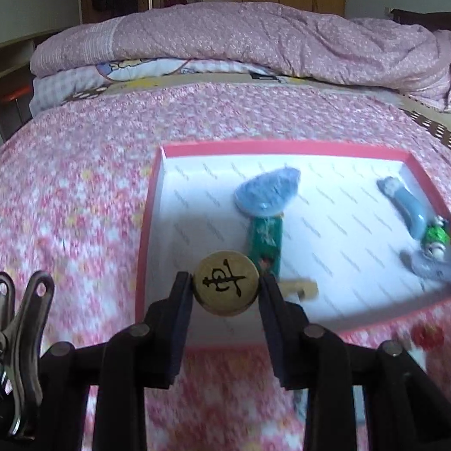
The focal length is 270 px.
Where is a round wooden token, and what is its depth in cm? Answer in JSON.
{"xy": [225, 279], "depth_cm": 11.9}
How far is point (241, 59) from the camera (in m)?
0.648
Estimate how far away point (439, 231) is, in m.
0.187
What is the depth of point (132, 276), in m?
0.186
